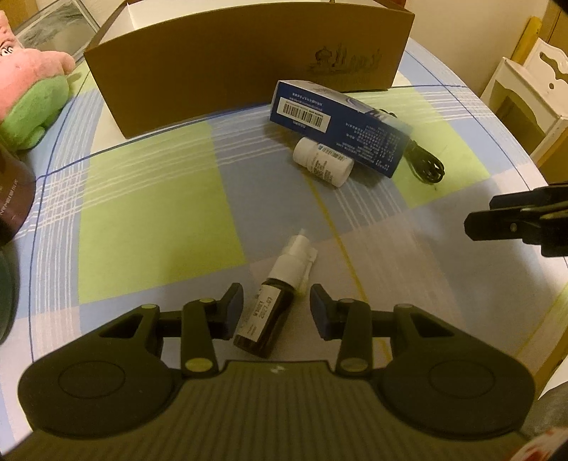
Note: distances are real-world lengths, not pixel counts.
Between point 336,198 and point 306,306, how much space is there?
95mm

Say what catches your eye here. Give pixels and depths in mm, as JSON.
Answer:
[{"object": "table", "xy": [149, 212], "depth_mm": 212}, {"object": "spray bottle", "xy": [264, 315], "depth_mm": 151}, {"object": "brown box", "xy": [248, 67], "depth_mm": 229}]

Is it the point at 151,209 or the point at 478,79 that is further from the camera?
the point at 478,79

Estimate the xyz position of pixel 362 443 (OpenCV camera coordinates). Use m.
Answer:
(0.016, 0.041, 0.035)

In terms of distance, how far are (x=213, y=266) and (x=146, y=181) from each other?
112 millimetres

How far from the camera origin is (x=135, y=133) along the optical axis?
10.00 inches

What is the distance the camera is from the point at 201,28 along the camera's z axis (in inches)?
6.90

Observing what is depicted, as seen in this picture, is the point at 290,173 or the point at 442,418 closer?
the point at 442,418

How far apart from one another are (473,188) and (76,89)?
60.7cm

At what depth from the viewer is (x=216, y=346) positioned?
16.2 cm

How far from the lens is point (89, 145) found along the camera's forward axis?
9.97 inches

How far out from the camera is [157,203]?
0.217 metres

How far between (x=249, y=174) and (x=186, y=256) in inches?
3.55

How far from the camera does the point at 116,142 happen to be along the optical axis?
25.4 centimetres

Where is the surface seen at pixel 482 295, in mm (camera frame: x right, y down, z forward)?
(180, 62, 175)

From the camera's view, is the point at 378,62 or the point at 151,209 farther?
the point at 378,62

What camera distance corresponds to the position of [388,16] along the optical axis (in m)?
0.198

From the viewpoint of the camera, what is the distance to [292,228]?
207mm
